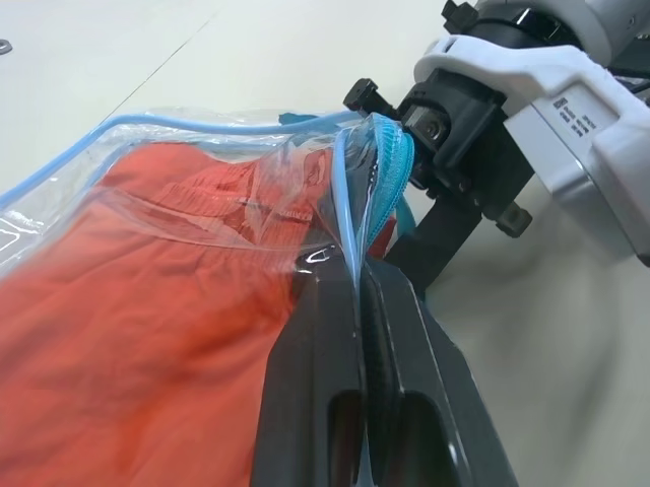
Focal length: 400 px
pixel x=578, y=432 depth (meters)	0.160
sensor-to-pixel x=410, y=310 distance (meters)	0.070
depth offset pixel x=434, y=213 relative to pixel x=577, y=157 (meters)	0.057
depth to pixel x=453, y=85 (meters)	0.143
line length pixel x=453, y=85 to pixel x=434, y=213 (meters)	0.048
pixel x=584, y=405 camera depth (meters)	0.167
pixel x=450, y=111 z-depth (meters)	0.141
